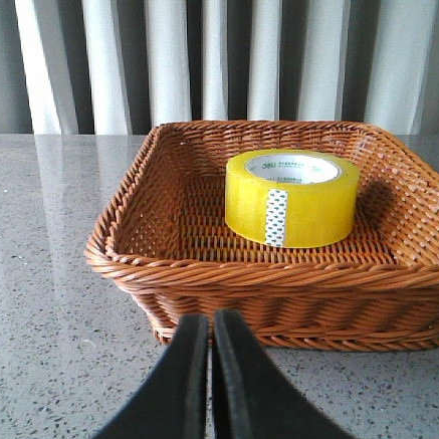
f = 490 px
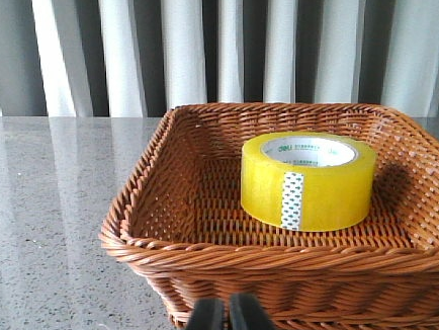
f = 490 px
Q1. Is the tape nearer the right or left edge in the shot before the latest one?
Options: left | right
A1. right

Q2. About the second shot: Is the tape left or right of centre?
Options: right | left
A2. right

